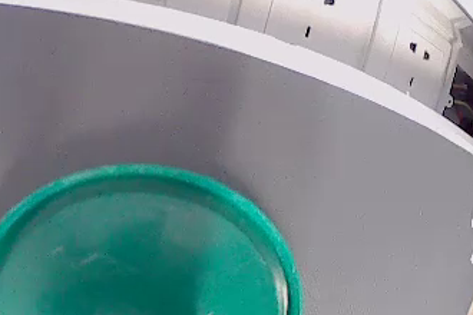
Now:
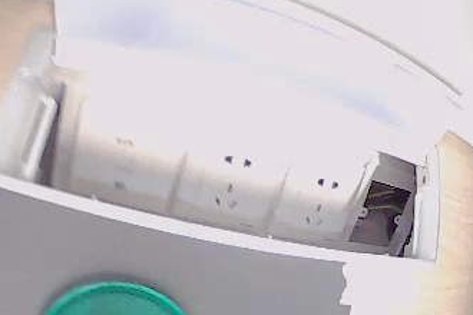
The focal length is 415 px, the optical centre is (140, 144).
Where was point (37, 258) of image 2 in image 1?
out of view
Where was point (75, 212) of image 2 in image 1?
[56, 22]
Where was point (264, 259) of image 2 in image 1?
[403, 135]
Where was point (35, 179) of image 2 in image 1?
out of view
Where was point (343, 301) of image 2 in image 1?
out of view
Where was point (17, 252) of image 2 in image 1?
out of view
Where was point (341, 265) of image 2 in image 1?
out of view
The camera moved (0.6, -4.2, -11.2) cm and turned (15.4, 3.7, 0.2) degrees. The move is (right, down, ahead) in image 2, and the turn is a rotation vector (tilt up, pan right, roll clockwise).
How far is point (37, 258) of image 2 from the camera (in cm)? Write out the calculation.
In image 1: out of view, so can't triangulate
Depth ~ 20.8 cm
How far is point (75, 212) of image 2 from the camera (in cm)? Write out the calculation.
In image 1: (56, 22)
Lens distortion: too large to triangulate
Depth ~ 22.0 cm
